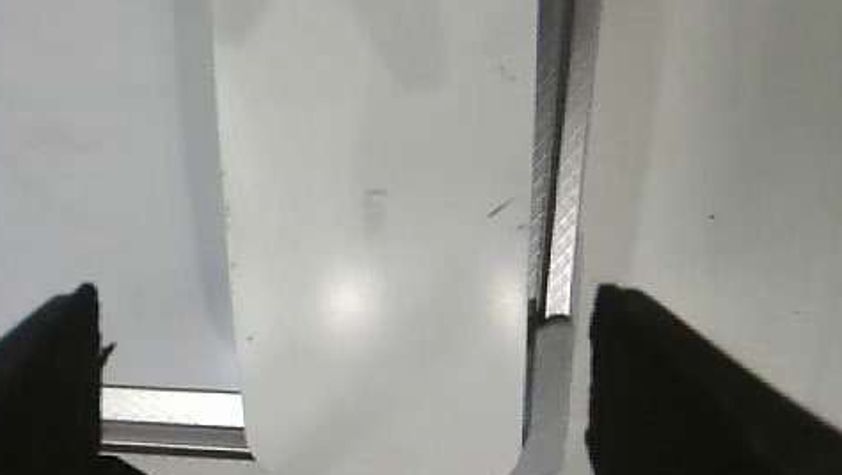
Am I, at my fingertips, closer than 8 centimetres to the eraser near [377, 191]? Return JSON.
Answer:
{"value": true}
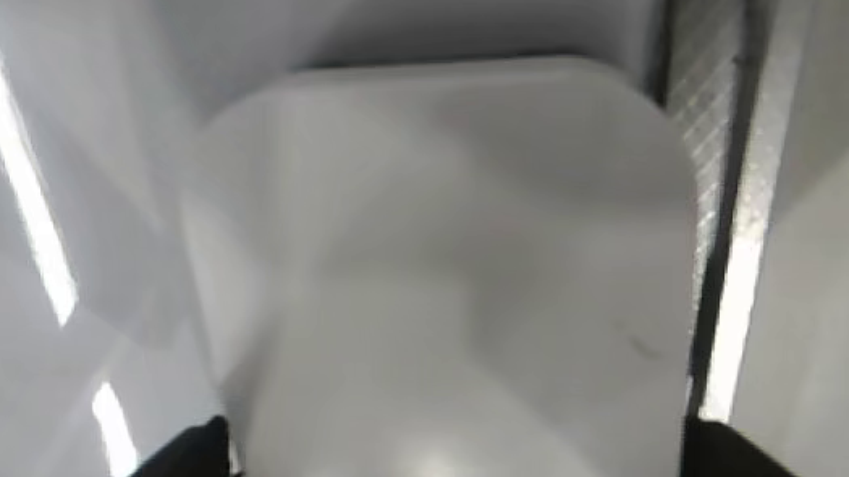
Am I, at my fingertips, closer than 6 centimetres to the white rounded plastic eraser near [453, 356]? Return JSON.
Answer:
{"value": true}
